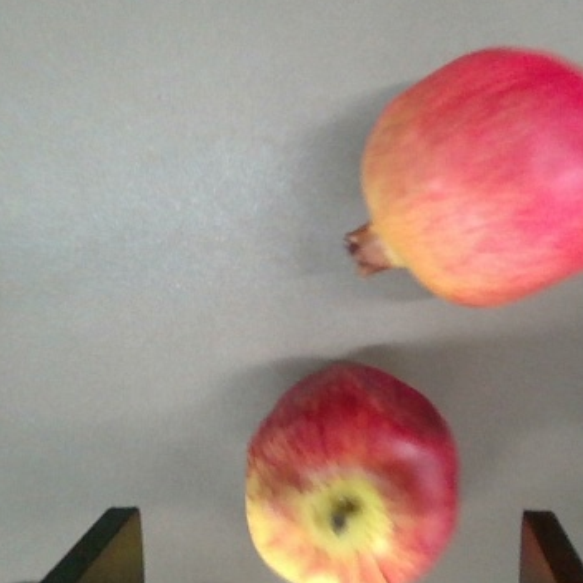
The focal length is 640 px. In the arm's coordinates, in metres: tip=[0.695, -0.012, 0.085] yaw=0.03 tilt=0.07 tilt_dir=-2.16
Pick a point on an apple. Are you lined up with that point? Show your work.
Apple: pixel (351, 482)
Spot straight below the gripper: (339, 500)
Gap right in the picture ≈ 0.004 m
Gap up in the picture ≈ 0.006 m
Picture right, in the arm's axes = (cos(yaw), sin(yaw)) = (cos(0.03), sin(0.03)) = (1.000, 0.030)
Picture up, in the arm's axes = (-sin(yaw), cos(yaw)) = (-0.030, 1.000)
Move = gap right × picture right + gap up × picture up = 0.004 × (1.000, 0.030) + 0.006 × (-0.030, 1.000) = (0.004, 0.006) m
New position = tip + move = (0.695, -0.012) + (0.004, 0.006) = (0.699, -0.006) m
Length of the move = √(0.004² + 0.006²) = 0.007 m
Lined up (within 0.02 m)? 0.007 < 0.02, so yes
